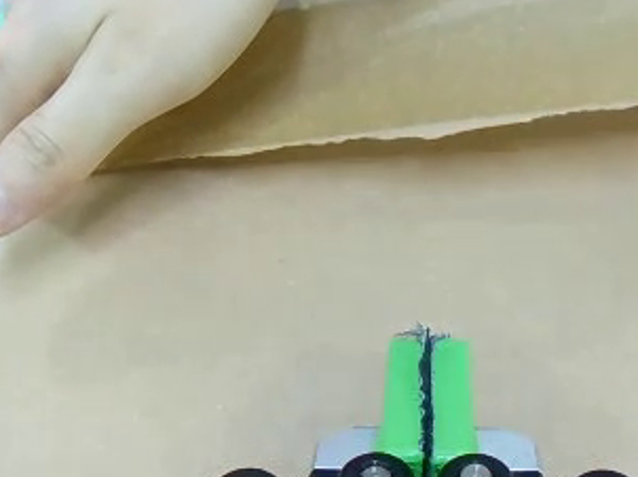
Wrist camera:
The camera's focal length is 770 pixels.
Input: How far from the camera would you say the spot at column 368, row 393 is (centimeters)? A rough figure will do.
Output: Somewhere near 20 centimeters.
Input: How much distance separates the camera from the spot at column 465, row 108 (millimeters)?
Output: Maybe 223 millimeters.
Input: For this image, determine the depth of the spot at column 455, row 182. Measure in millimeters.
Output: About 239 millimeters.
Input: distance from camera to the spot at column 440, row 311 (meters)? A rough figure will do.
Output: About 0.22 meters.
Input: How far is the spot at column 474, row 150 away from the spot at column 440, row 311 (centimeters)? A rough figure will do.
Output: 6 centimeters or so.
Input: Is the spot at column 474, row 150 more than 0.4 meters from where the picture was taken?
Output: No
